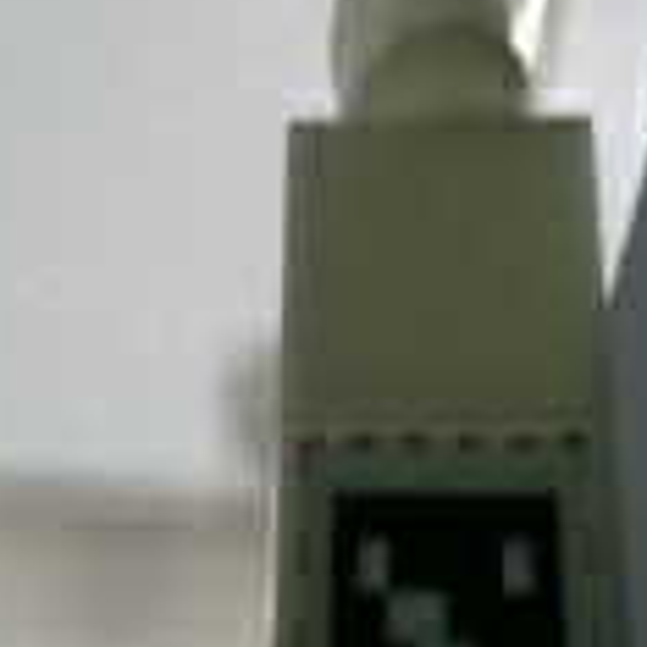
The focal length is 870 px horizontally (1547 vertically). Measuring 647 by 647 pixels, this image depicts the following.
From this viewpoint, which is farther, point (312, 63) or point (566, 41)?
point (312, 63)

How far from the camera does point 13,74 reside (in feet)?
0.594

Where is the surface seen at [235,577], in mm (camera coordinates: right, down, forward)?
(-23, 38, 232)

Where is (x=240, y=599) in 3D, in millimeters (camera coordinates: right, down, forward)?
(-21, 40, 230)

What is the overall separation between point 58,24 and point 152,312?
4.8 cm

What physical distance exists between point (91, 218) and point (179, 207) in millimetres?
20

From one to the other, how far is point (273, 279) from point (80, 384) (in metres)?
0.052

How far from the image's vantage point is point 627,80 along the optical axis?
14.6 cm

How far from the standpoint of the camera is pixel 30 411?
223 millimetres

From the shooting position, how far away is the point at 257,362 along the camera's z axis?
0.218 meters

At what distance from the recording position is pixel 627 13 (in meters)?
0.142

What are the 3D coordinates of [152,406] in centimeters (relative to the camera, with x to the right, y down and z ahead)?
(-4.3, 1.2, 22.3)

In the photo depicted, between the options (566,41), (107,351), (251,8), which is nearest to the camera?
(566,41)

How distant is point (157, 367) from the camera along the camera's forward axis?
0.714ft

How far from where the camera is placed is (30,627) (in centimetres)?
22.0

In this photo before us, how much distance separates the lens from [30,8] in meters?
0.174

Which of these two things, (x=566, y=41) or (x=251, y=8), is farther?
(x=251, y=8)

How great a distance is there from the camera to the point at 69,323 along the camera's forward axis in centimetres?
21.1

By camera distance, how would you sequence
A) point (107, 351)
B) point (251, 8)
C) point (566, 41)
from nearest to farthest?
1. point (566, 41)
2. point (251, 8)
3. point (107, 351)

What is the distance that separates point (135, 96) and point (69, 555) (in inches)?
3.12

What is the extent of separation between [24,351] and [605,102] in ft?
0.456

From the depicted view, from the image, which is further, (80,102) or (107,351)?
(107,351)
